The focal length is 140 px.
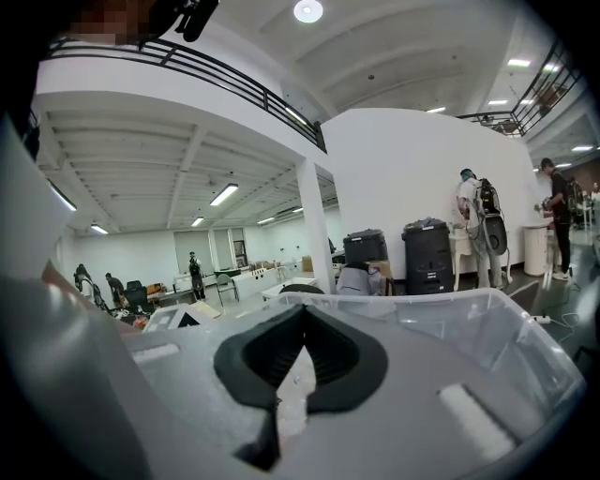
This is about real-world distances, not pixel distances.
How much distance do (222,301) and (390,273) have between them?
416.3 centimetres

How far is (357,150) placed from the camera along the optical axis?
237.8 centimetres

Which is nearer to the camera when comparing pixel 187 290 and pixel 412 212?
pixel 412 212

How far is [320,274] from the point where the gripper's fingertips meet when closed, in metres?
1.999

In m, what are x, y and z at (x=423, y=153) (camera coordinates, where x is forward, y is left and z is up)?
(1.730, -1.984, 1.390)

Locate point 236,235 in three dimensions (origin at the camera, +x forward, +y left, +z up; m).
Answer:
(5.228, 2.615, 0.045)

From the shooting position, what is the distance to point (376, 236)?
1776 millimetres

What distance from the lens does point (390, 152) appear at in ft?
6.711

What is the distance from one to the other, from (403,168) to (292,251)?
4.733 meters

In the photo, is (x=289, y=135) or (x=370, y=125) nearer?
(x=289, y=135)

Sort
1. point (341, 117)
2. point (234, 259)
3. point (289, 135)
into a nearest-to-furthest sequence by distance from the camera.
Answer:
1. point (289, 135)
2. point (341, 117)
3. point (234, 259)

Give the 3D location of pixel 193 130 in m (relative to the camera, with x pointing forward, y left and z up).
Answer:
(1.159, 1.271, 1.227)

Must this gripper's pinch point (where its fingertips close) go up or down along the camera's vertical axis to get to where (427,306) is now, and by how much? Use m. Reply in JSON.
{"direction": "down", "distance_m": 0.102}

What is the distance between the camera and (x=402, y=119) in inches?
71.47

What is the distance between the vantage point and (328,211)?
5524mm

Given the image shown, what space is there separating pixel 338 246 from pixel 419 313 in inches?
206.70

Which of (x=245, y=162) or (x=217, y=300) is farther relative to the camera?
(x=217, y=300)

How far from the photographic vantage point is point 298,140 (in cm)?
192.8

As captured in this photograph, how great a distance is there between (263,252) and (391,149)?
17.730 ft

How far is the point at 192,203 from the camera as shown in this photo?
3166mm

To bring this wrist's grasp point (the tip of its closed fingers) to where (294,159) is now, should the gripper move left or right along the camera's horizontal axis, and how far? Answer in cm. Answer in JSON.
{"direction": "left", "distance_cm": 12.9}

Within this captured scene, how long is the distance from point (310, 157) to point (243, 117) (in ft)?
3.997

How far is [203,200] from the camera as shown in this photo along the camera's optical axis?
3.182 metres

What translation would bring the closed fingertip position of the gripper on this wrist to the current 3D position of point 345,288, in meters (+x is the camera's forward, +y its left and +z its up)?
(1.143, -0.396, -0.427)

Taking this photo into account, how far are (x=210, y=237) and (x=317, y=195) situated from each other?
4.680 meters

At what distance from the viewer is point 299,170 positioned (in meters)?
2.120

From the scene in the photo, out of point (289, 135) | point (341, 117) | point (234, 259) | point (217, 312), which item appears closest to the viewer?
point (217, 312)
